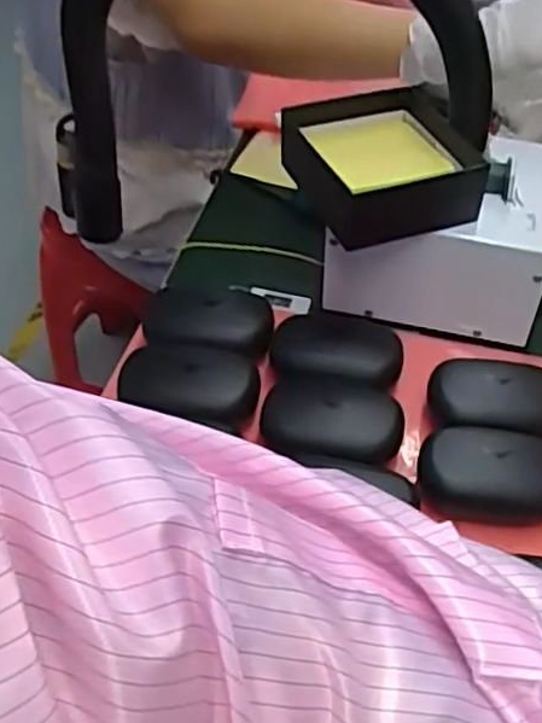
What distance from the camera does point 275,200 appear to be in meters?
0.686

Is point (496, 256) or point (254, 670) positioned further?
point (496, 256)

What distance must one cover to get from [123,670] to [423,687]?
0.281 feet

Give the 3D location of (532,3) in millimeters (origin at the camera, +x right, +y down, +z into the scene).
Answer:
(204, -272, 604)

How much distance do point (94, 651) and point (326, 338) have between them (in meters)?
0.390

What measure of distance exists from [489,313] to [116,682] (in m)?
0.445

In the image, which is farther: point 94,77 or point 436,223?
point 94,77

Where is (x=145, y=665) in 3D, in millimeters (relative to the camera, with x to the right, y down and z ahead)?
(-24, 58, 138)

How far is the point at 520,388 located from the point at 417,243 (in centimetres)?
12.0

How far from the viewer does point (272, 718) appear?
0.165 m

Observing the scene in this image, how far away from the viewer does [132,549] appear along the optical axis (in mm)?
151

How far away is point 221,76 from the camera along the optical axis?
0.915 m

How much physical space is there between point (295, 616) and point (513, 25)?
0.569 metres

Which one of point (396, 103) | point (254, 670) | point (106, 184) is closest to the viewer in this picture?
point (254, 670)

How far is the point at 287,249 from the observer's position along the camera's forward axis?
627 millimetres

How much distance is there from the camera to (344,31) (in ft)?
2.134

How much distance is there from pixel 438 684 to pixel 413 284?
37.9 centimetres

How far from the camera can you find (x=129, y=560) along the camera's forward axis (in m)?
0.150

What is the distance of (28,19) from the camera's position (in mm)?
978

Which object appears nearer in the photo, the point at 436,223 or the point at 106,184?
the point at 436,223

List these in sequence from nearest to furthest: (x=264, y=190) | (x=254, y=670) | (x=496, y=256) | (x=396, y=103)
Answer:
1. (x=254, y=670)
2. (x=496, y=256)
3. (x=396, y=103)
4. (x=264, y=190)

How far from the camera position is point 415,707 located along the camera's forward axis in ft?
0.590

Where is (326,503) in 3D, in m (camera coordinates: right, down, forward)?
(0.016, 0.042, 0.213)
